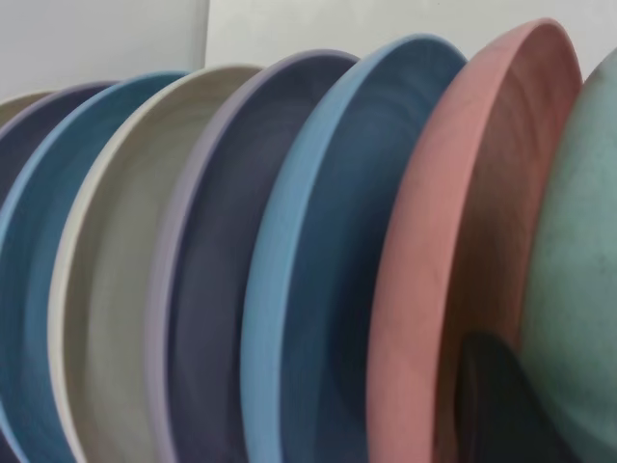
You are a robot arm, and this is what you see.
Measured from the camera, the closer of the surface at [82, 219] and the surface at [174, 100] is the surface at [82, 219].
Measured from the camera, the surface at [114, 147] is 195 millimeters away.
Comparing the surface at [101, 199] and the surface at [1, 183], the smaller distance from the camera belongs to the surface at [101, 199].
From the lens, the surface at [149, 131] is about 208 millimeters away.
